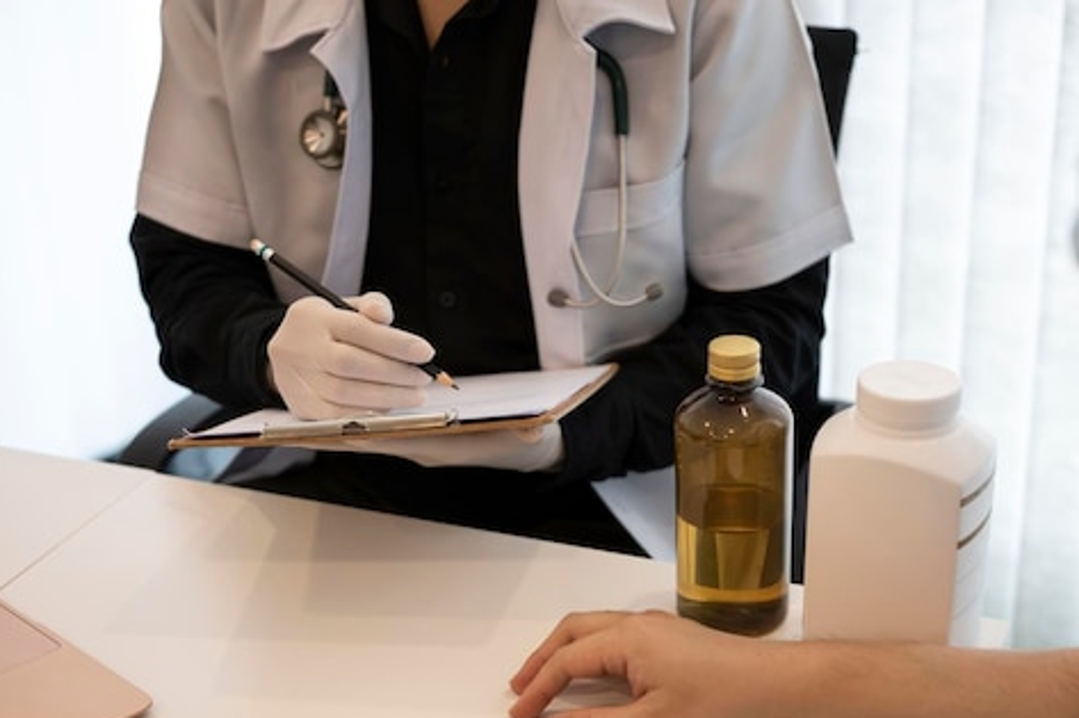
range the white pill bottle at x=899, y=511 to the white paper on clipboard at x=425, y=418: 0.29 m
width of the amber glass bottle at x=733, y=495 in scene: 0.07 m
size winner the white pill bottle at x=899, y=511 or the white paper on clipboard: the white paper on clipboard
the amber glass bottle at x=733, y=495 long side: 0.18 m
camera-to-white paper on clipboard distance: 1.40 m
